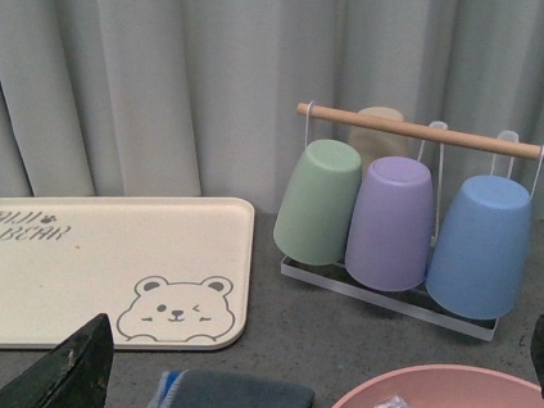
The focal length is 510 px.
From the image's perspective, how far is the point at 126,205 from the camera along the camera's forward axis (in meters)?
0.695

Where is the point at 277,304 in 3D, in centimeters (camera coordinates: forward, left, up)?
(53.0, -0.6, -10.5)

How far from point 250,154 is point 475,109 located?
0.289 metres

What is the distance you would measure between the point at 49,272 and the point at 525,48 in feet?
1.940

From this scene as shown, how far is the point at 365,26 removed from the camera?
1.956 ft

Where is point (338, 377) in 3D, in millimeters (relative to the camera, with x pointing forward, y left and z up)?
(446, -58, -153)

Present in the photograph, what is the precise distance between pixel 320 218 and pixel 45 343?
282mm

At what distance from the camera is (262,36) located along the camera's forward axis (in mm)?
577

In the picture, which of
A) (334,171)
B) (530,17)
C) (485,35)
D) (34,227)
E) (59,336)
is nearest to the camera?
(334,171)

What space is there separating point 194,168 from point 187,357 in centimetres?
28.7

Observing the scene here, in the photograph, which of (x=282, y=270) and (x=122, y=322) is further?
(x=282, y=270)

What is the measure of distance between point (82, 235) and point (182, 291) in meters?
0.178

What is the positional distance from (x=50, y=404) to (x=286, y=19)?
542mm

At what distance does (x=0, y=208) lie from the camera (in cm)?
69.0

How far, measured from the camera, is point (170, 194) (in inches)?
27.56

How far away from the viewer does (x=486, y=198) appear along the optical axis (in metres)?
0.402

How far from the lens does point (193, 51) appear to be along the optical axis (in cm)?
61.0

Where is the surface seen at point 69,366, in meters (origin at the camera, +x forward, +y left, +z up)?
(0.081, 0.033, -0.026)

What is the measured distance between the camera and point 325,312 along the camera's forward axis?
0.520 meters

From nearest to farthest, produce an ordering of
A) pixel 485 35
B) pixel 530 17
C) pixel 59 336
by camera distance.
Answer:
pixel 59 336 < pixel 530 17 < pixel 485 35

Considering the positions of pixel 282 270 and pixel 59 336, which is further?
pixel 282 270

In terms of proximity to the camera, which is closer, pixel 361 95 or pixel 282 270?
pixel 282 270

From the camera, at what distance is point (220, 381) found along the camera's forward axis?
41.6 centimetres
